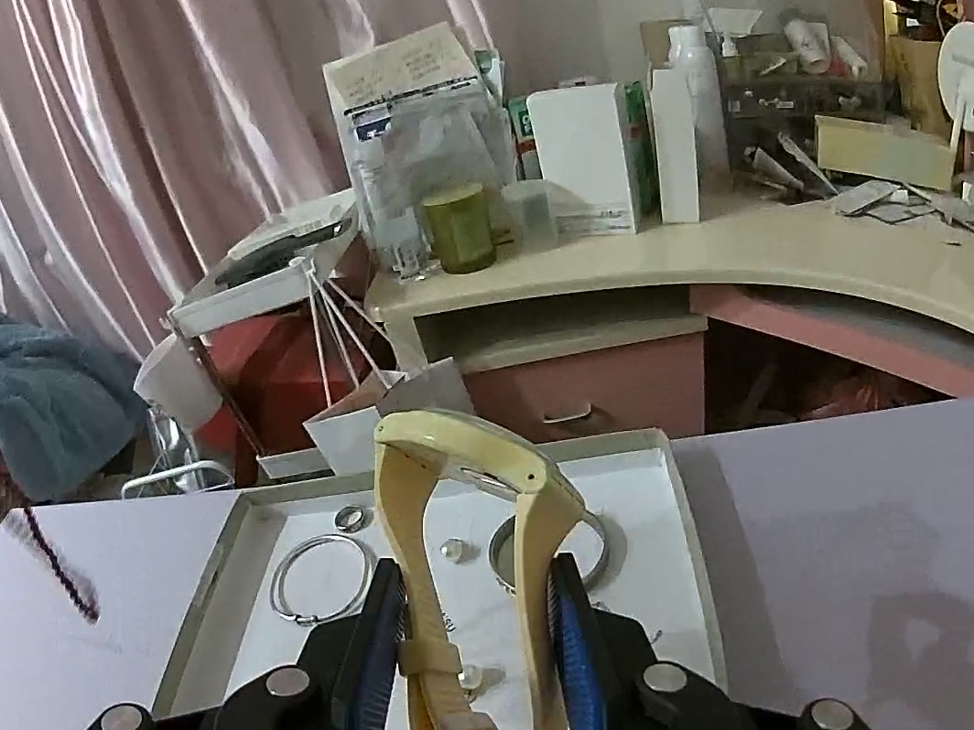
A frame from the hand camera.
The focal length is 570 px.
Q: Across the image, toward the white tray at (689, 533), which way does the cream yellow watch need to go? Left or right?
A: right
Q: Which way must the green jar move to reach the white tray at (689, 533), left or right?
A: right
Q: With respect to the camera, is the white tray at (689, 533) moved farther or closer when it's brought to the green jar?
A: farther
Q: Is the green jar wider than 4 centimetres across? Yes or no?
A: Yes
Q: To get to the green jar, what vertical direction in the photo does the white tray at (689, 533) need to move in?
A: up
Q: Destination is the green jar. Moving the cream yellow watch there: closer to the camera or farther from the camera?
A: farther
